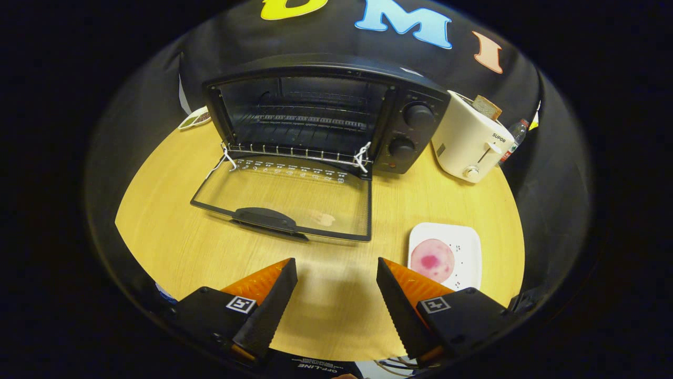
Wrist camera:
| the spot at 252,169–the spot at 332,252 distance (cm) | 21 |
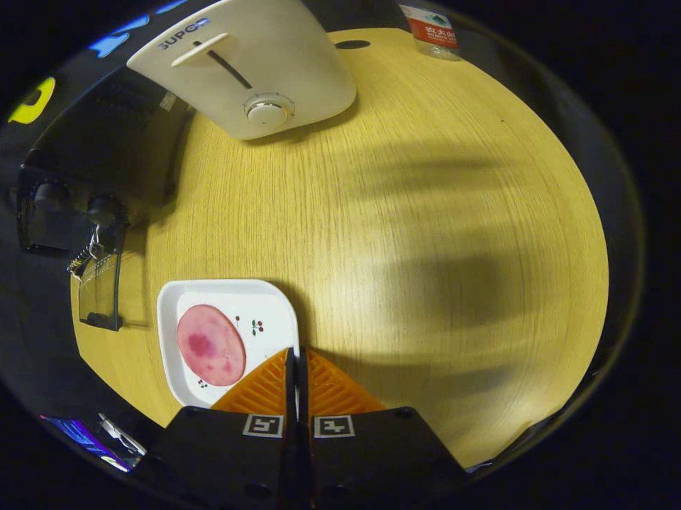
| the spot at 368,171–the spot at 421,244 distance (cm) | 7 |
